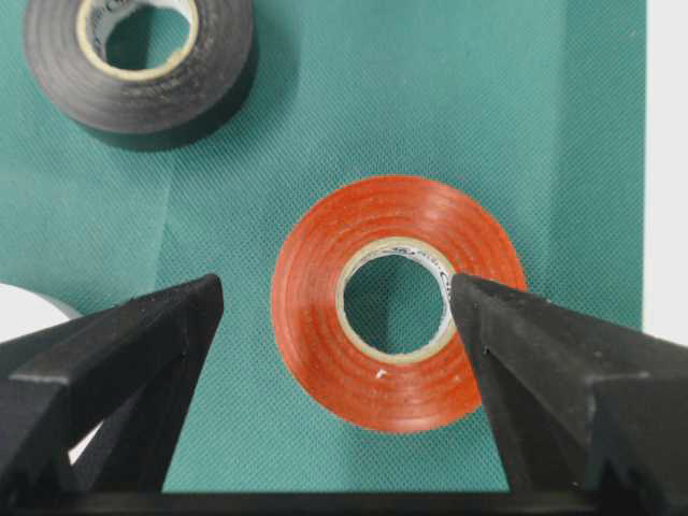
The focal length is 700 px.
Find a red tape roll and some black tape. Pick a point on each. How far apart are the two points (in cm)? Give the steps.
Red tape roll: at (419, 219), depth ≈ 20.2 cm
Black tape: at (166, 112), depth ≈ 20.4 cm
Gap across the image ≈ 8.0 cm
Depth gap = 20.4 − 20.2 = 0.2 cm
Distance = √(gap across the image² + depth gap²) = √(8.0² + 0.2²) = 8.0 cm
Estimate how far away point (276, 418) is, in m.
0.207
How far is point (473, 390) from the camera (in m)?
0.192
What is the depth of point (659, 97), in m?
0.224
